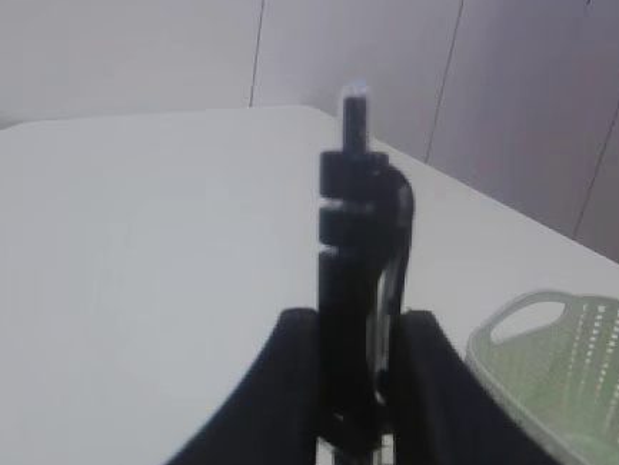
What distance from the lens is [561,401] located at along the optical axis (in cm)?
44.3

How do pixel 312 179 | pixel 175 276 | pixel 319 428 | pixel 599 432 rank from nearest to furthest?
pixel 319 428, pixel 599 432, pixel 175 276, pixel 312 179

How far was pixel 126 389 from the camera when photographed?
43.5 centimetres

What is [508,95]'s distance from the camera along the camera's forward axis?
1.308 metres

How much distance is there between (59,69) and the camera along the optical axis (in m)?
0.796

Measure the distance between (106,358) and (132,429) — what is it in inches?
2.61

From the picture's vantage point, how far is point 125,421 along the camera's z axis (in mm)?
412

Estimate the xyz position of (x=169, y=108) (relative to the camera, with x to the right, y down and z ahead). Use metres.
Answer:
(-0.179, -0.160, 0.901)

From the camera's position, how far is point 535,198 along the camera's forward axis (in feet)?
5.010

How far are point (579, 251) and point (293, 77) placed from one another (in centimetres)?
48.2

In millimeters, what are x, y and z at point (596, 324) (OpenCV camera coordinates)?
(176, 56, 431)

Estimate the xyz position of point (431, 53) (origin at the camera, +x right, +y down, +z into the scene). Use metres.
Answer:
(0.201, -0.296, 1.139)

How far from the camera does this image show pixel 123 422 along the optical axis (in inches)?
16.19

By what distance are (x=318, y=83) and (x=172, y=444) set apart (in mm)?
716

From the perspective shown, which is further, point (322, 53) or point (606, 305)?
point (322, 53)

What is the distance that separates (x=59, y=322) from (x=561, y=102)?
120.6 cm

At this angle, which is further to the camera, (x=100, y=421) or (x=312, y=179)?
(x=312, y=179)

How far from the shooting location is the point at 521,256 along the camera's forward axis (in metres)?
0.675

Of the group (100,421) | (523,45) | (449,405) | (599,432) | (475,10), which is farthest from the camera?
(523,45)

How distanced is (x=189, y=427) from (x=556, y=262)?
0.408 meters

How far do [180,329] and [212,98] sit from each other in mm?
504

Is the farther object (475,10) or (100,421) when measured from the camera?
(475,10)

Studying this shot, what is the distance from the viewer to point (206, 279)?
1.828ft
